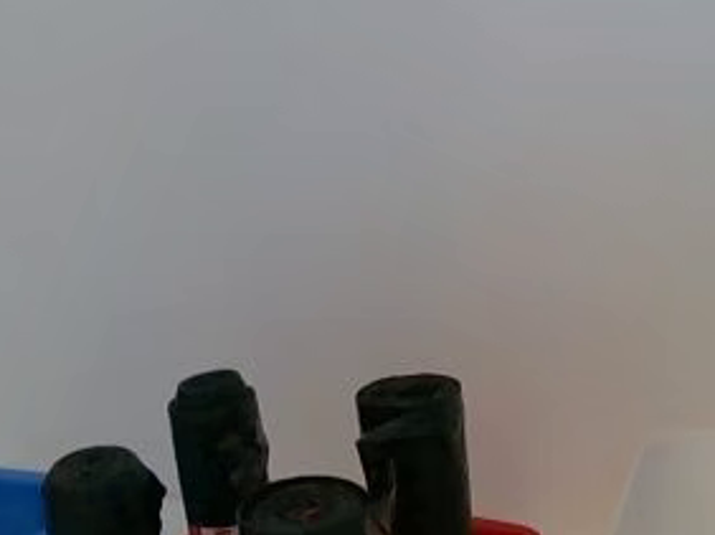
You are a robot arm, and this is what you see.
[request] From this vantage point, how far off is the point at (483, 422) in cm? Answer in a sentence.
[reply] The point at (483, 422) sits about 59.5 cm away.
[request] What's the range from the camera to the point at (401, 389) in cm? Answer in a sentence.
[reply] Its depth is about 44.2 cm.
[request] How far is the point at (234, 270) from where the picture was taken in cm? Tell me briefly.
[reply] Somewhere near 64.2 cm.
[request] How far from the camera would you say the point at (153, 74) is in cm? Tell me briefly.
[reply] 63.1 cm or so.
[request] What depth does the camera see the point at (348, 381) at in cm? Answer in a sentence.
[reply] I'd say 62.8 cm.
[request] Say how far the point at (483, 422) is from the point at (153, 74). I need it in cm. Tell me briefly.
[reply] About 28.3 cm, straight-line.
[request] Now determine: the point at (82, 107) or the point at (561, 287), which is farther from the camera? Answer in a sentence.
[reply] I'd go with the point at (82, 107).
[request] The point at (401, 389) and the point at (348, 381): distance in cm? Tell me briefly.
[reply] About 18.9 cm apart.
